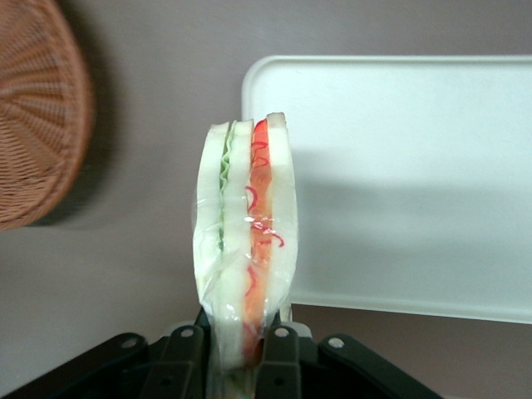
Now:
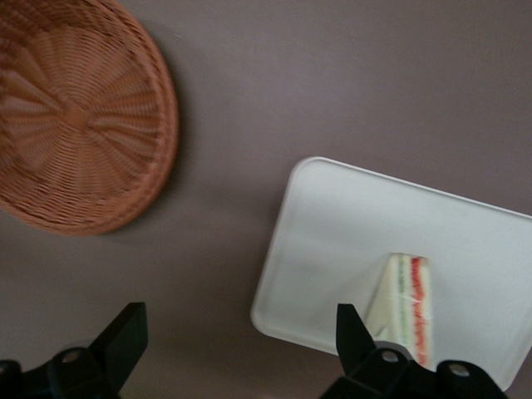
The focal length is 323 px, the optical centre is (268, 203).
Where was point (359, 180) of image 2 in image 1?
[334, 74]
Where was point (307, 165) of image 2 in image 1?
[261, 74]
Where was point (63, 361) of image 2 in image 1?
on the gripper
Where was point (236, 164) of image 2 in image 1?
[177, 97]
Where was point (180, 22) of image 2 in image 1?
out of view
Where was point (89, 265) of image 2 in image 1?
[57, 263]
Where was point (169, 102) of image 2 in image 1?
[57, 28]
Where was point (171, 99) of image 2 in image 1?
[58, 22]
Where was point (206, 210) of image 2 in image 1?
[160, 166]
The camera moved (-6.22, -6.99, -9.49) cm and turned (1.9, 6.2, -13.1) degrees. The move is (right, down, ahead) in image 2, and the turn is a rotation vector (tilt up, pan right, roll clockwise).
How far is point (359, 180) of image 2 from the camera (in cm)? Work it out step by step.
Same point in image 1: (334, 74)
Lens distortion: small
Corrected for the turn = (334, 74) rotated by (-1.9, -6.2, 13.1) degrees = (323, 102)
Shift in y = 102 - 180 = -78 px
Pixels from centre = 102 - 203 = -101 px
Depth = (focal length * move down - pixels from centre * move ahead) / shift = (323 * (-6.99) - (-101) * (-9.49)) / (-78) = (-2257.77 - 958.49) / (-78) = -3216.26 / (-78) = 41.2 cm
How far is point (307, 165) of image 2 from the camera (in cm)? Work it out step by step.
Same point in image 1: (261, 74)
Lens distortion: small
Corrected for the turn = (261, 74) rotated by (-1.9, -6.2, 13.1) degrees = (255, 84)
Shift in y = 84 - 165 = -81 px
Pixels from centre = 84 - 203 = -119 px
Depth = (focal length * move down - pixels from centre * move ahead) / shift = (323 * (-6.99) - (-119) * (-9.49)) / (-81) = (-2257.77 - 1129.31) / (-81) = -3387.08 / (-81) = 41.8 cm
